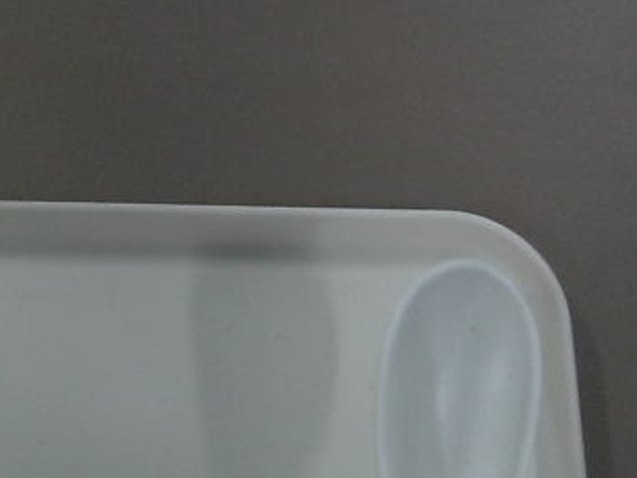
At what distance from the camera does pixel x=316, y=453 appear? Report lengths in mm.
225 millimetres.
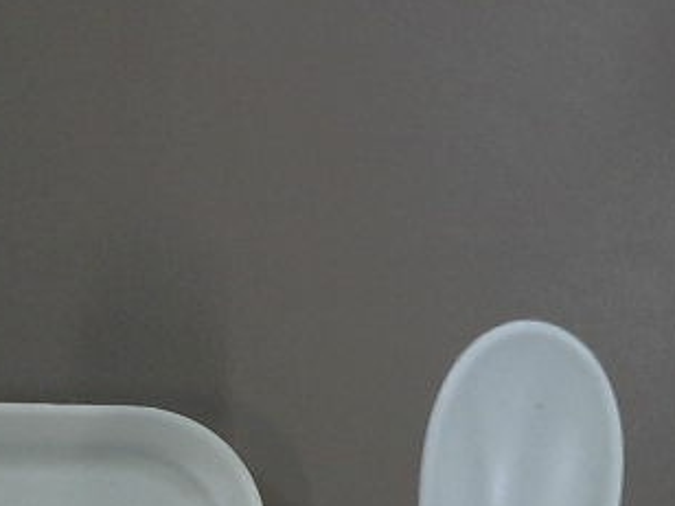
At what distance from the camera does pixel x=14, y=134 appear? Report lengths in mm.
314 millimetres.
